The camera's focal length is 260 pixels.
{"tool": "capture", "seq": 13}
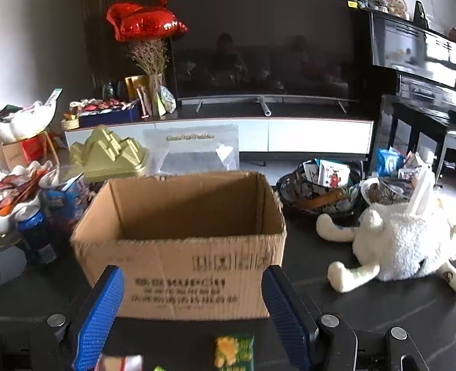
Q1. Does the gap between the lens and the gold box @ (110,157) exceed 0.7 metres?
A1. no

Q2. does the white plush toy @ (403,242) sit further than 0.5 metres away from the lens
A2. no

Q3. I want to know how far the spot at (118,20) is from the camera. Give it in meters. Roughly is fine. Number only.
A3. 1.3

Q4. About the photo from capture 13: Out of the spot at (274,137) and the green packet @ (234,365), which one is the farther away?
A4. spot at (274,137)

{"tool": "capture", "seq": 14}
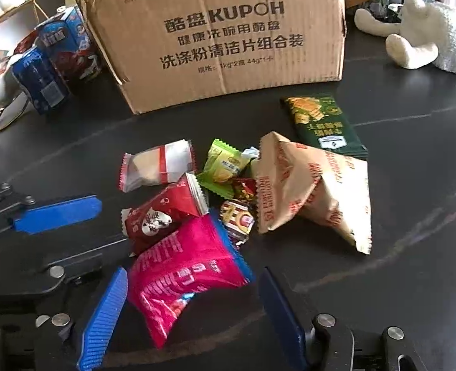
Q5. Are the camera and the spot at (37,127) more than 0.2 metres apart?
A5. yes

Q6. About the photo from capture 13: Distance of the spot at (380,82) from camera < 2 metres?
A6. yes

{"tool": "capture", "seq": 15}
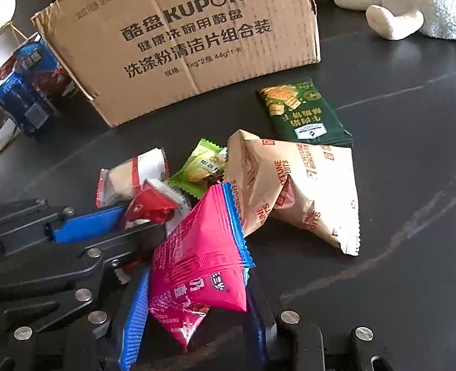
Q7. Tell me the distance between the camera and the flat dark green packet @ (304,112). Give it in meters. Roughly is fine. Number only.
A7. 0.2

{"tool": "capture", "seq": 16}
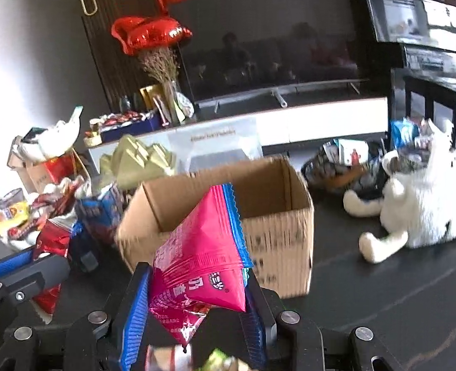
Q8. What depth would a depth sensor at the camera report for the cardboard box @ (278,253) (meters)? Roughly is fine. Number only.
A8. 0.3

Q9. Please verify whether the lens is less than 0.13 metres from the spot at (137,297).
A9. yes

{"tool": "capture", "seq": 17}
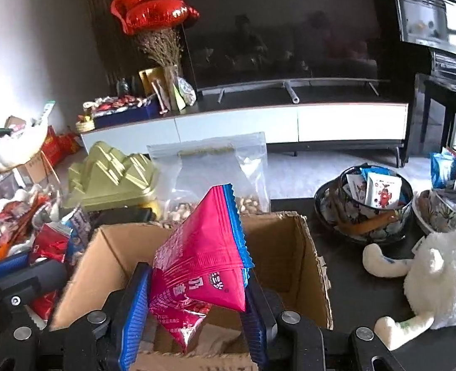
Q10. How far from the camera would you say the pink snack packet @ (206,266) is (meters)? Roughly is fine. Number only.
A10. 0.1

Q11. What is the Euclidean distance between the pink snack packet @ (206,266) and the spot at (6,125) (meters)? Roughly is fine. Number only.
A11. 2.5

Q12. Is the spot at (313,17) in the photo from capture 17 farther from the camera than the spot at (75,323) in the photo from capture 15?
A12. yes

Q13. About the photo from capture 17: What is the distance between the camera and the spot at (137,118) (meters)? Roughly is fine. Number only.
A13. 1.3

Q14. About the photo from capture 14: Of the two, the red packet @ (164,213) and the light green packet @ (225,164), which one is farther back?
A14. light green packet

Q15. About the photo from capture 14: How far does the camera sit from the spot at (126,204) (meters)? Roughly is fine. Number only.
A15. 0.2

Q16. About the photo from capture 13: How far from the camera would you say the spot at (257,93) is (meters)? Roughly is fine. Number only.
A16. 1.6

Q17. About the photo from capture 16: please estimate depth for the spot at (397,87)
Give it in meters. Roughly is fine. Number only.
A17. 1.2

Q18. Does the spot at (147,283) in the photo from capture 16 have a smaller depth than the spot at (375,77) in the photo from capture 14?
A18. yes

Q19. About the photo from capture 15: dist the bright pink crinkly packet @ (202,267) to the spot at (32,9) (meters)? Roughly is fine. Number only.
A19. 3.7

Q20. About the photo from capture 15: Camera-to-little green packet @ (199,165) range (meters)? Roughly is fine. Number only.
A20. 0.2

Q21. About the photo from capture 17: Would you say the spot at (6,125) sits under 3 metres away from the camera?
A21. yes

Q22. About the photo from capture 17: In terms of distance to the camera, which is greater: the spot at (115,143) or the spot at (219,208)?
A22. spot at (115,143)

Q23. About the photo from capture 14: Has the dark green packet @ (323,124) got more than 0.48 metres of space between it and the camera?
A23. no

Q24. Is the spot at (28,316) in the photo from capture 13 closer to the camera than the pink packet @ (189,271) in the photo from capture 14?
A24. no

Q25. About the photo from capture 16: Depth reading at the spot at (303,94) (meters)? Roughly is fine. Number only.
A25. 1.6

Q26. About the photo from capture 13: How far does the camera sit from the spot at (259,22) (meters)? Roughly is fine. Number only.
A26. 1.4

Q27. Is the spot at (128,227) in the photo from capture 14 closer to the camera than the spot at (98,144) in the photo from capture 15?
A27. yes

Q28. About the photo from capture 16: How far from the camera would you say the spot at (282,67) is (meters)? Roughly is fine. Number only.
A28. 1.5

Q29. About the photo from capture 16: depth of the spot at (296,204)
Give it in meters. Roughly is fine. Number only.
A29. 0.4

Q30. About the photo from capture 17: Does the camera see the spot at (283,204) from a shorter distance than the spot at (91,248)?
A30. no

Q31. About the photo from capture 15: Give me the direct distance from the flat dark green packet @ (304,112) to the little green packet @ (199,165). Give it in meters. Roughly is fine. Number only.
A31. 0.1

